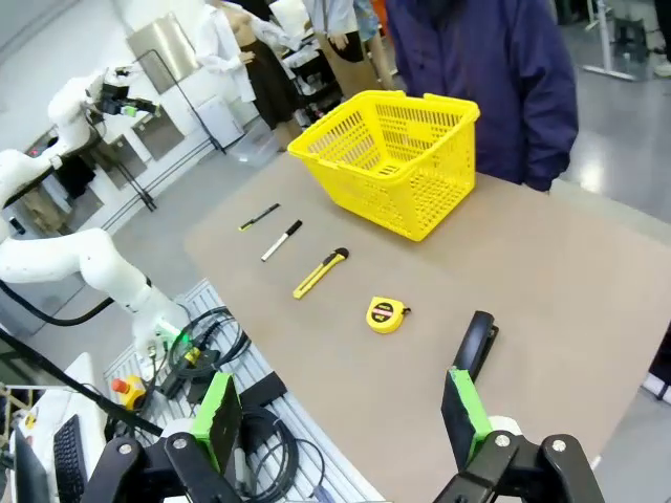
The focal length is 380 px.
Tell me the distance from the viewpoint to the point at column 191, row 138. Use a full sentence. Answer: The camera's distance to the point at column 191, row 138 comes out to 392 centimetres.
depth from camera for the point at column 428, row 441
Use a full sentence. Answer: Along the camera's viewing axis, the point at column 428, row 441 is 48 centimetres out.
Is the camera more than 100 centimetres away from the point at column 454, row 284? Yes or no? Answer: no
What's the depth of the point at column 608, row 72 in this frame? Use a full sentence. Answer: The camera is separated from the point at column 608, row 72 by 195 centimetres.
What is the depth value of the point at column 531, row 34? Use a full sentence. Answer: In camera coordinates, the point at column 531, row 34 has a depth of 49 centimetres.
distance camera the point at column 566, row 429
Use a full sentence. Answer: The camera is separated from the point at column 566, row 429 by 39 centimetres.
